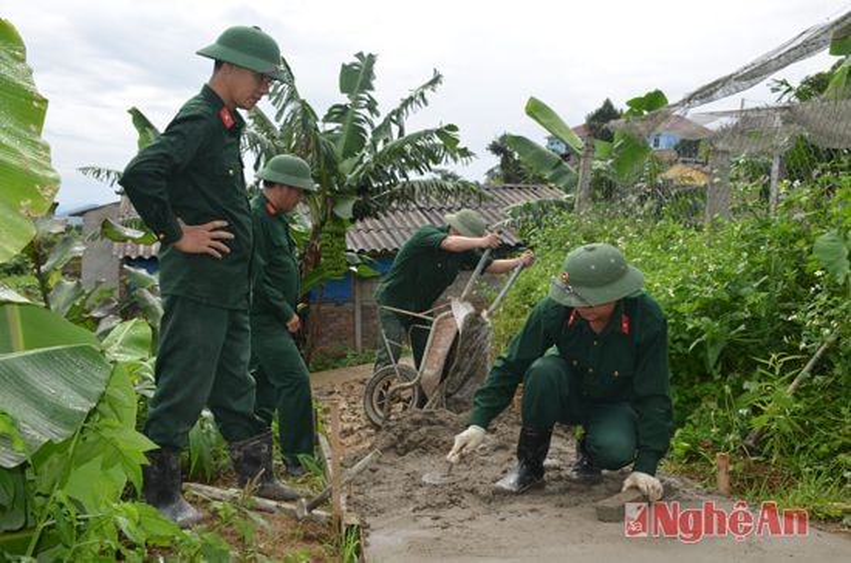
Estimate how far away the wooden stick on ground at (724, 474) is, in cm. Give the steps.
Edges: (723, 452), (723, 495)
Real size ≈ 21.2 cm
Size in the image = 495 - 452 = 43 px
Focal length ≈ 900 px
Distance from the camera = focal length × real size / size in the image = 900 × 21.2 / 43 = 443.7 cm
